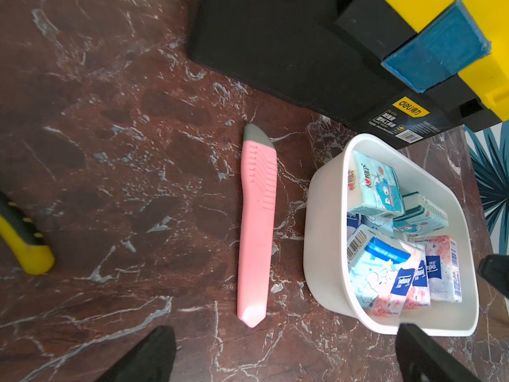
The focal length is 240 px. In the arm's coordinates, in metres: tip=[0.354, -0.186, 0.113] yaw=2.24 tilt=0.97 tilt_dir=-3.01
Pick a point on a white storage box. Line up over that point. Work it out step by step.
White storage box: at (445, 319)
Going straight down, the gripper lands at: (204, 311)
Offset right in the image ≈ 0.267 m
Offset up in the image ≈ -0.019 m
Image right, in the arm's axes = (cos(yaw), sin(yaw)) = (cos(2.24), sin(2.24)) = (-0.620, 0.784)
Image up, in the arm's axes = (-sin(yaw), cos(yaw)) = (-0.784, -0.620)
Move = offset right · image right + offset up · image up = 0.267 · (-0.620, 0.784) + (-0.019) · (-0.784, -0.620) = (-0.151, 0.221) m
Goal = tip + move = (0.354, -0.186) + (-0.151, 0.221) = (0.203, 0.035) m
Length of the move = √((-0.151)² + 0.221²) = 0.268 m
Lined up already (within 0.02 m)? 0.268 ≥ 0.02, so no
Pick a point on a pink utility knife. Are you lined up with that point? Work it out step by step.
Pink utility knife: at (259, 153)
Going straight down, the gripper lands at: (204, 311)
Offset right in the image ≈ 0.029 m
Offset up in the image ≈ 0.122 m
Image right, in the arm's axes = (cos(yaw), sin(yaw)) = (cos(2.24), sin(2.24)) = (-0.620, 0.784)
Image up, in the arm's axes = (-sin(yaw), cos(yaw)) = (-0.784, -0.620)
Move = offset right · image right + offset up · image up = 0.029 · (-0.620, 0.784) + 0.122 · (-0.784, -0.620) = (-0.114, -0.053) m
Goal = tip + move = (0.354, -0.186) + (-0.114, -0.053) = (0.240, -0.239) m
Length of the move = √((-0.114)² + (-0.053)²) = 0.126 m
Lined up (within 0.02 m)? 0.126 ≥ 0.02, so no
